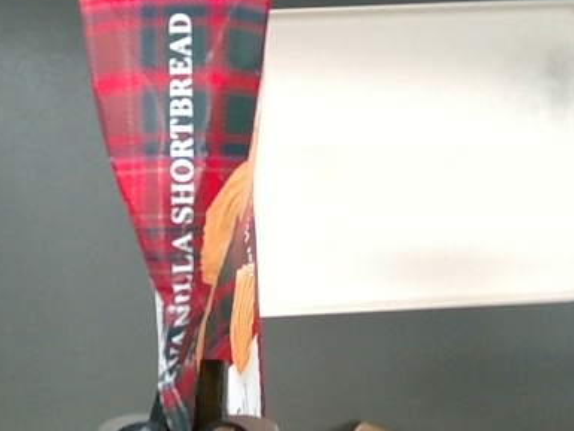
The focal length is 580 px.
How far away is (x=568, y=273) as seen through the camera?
55.3 centimetres

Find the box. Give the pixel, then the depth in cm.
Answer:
(178,87), 10.8 cm

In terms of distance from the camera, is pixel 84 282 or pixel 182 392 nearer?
pixel 182 392

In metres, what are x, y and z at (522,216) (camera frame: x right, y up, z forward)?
(0.210, -0.001, 0.540)

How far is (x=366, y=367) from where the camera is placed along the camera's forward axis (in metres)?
0.546

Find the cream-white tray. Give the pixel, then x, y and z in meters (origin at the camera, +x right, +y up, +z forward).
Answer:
(439,154), at (0.133, 0.054, 0.525)

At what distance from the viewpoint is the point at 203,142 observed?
11.0cm

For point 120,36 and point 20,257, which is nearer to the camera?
point 120,36

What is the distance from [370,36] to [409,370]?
30.4 cm

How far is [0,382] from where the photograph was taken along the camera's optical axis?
1.676ft

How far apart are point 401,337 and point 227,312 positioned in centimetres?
42.1

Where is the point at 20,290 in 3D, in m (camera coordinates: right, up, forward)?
(-0.240, -0.067, 0.502)

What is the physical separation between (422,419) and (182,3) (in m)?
0.528

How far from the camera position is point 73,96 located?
0.486m

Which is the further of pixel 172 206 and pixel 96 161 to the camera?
pixel 96 161

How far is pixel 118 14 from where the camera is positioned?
105 mm

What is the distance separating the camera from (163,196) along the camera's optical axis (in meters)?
0.110

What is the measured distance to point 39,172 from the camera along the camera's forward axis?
49.1cm

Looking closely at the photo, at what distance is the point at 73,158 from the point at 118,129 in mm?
416
